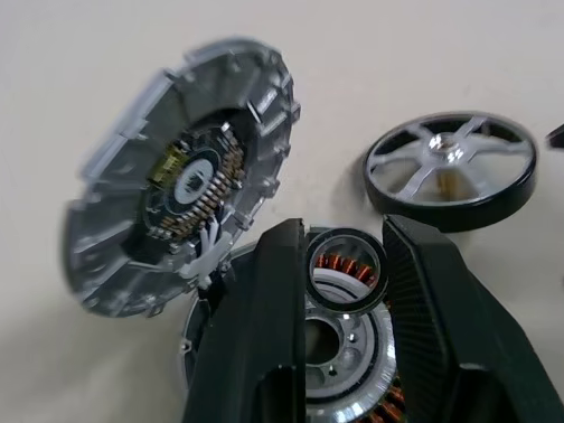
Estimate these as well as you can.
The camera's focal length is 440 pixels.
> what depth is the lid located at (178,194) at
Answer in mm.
139
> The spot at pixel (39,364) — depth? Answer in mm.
187
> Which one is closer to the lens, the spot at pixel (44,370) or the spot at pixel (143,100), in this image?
spot at pixel (143,100)
